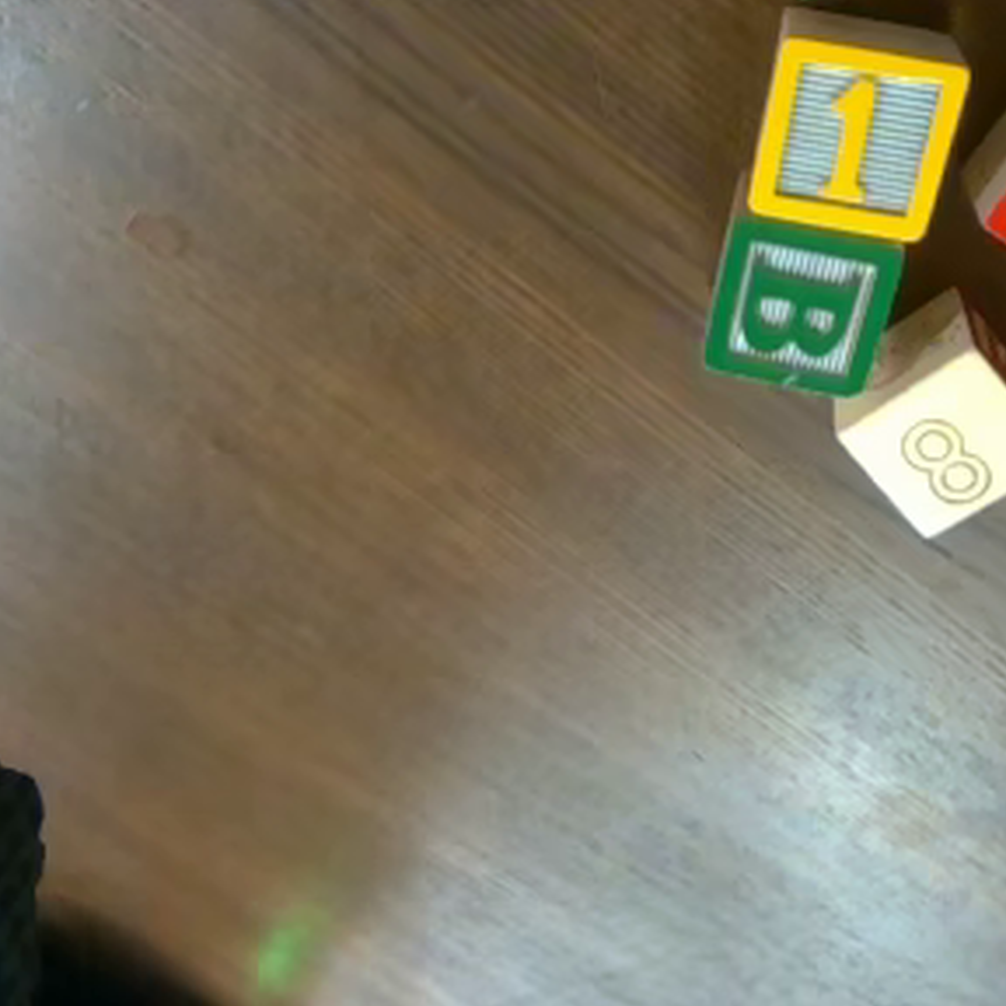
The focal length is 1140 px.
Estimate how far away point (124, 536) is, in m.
0.294
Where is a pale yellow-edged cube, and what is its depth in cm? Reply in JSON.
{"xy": [948, 424], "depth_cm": 20.6}
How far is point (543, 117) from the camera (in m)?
0.223
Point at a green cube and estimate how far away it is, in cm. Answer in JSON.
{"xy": [808, 277], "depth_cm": 19.7}
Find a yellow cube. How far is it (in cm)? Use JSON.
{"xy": [868, 78], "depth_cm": 18.0}
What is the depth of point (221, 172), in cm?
24.0
